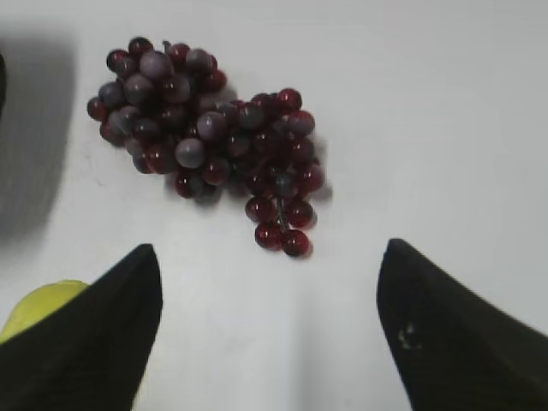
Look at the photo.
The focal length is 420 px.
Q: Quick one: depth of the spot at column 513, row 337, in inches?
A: approx. 2.9 in
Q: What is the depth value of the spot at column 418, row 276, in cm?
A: approx. 9.7 cm
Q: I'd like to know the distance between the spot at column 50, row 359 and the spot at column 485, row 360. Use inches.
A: approx. 2.7 in
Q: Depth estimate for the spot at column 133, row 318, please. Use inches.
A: approx. 3.9 in
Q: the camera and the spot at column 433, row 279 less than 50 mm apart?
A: no
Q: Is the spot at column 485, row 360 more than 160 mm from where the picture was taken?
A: no
